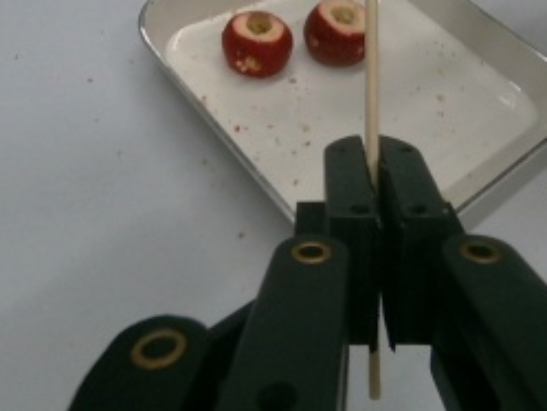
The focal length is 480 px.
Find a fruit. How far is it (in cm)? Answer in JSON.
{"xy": [255, 34], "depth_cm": 20.5}
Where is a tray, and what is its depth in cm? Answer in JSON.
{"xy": [477, 100], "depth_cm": 21.9}
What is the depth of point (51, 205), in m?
0.156
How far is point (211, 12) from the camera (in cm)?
22.2
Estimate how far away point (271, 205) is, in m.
0.169
